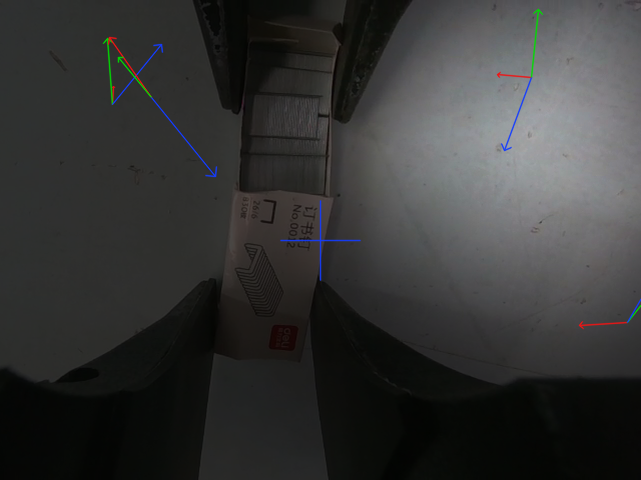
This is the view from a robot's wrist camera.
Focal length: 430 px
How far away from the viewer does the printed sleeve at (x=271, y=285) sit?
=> 5.1 inches
